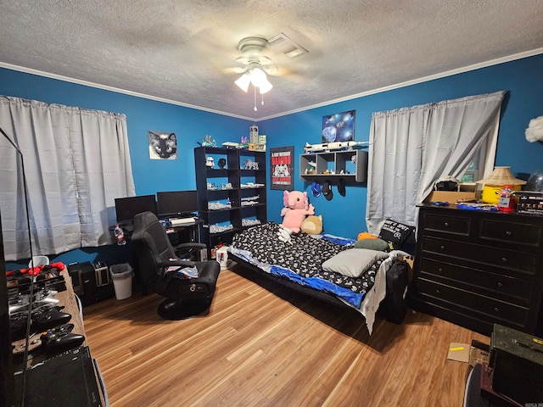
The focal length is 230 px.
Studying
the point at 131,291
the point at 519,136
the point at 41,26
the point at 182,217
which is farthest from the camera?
the point at 182,217

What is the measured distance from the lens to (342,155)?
133 inches

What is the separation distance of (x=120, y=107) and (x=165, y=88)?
25.6 inches

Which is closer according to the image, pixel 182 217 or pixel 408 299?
pixel 408 299

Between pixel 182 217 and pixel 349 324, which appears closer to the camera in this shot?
pixel 349 324

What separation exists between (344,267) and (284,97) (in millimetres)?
2376

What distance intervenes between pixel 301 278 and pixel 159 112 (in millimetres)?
2949

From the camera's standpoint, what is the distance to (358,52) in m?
2.02

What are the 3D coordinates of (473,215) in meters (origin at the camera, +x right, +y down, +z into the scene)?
(1.76, 0.11, 2.01)

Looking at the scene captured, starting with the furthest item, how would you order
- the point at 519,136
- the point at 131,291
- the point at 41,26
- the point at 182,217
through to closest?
the point at 182,217, the point at 131,291, the point at 519,136, the point at 41,26

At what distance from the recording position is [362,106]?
124 inches

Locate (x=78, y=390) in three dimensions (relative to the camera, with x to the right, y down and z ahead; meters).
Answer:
(-0.66, 0.64, 0.79)

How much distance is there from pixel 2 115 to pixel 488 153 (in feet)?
15.7

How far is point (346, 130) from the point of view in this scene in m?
3.36

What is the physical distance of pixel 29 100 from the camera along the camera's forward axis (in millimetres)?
2334

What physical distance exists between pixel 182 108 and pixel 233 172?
1.26 m

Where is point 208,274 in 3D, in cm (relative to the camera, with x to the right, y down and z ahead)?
(-63, 71, 232)

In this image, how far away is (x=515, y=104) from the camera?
2.16 meters

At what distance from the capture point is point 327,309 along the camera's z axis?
245 centimetres

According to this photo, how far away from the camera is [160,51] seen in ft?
6.45

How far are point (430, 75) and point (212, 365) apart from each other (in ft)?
11.6

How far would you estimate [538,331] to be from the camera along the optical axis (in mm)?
1843

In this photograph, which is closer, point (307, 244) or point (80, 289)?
point (80, 289)
